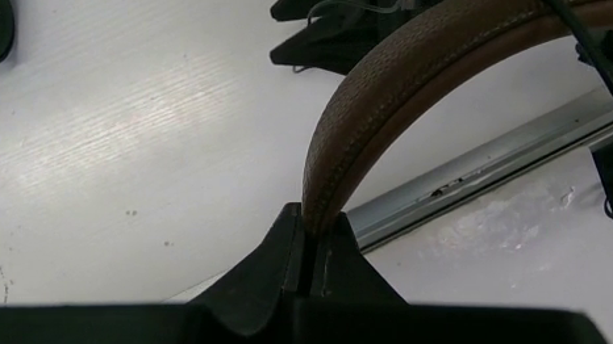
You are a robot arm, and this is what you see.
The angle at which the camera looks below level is 82°.
